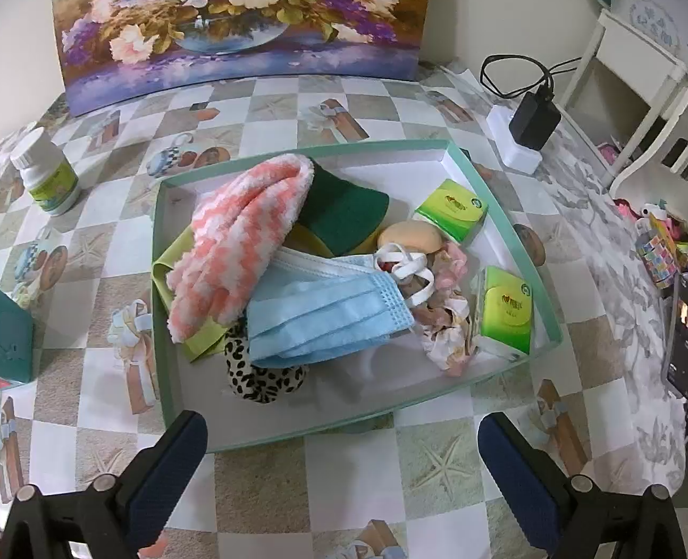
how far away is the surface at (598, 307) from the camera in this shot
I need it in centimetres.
25.7 cm
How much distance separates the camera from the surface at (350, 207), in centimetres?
24.5 cm
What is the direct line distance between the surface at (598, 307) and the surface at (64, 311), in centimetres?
51.3 cm
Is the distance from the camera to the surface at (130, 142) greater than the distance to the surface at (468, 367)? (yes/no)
yes
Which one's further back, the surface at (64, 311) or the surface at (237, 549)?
the surface at (64, 311)
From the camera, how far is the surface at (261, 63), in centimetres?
39.7 cm
